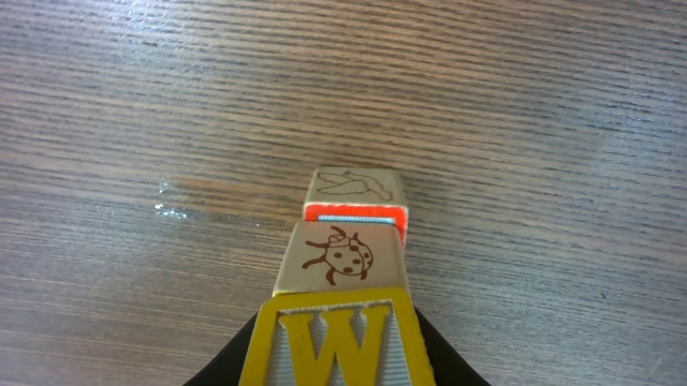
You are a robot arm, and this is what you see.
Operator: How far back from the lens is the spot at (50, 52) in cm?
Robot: 11.3 cm
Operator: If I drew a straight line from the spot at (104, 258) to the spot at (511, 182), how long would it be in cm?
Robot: 16.6 cm
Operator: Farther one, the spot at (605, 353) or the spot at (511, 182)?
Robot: the spot at (605, 353)
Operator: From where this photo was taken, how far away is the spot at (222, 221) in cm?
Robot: 13.6 cm
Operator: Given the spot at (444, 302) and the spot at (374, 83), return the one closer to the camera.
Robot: the spot at (374, 83)
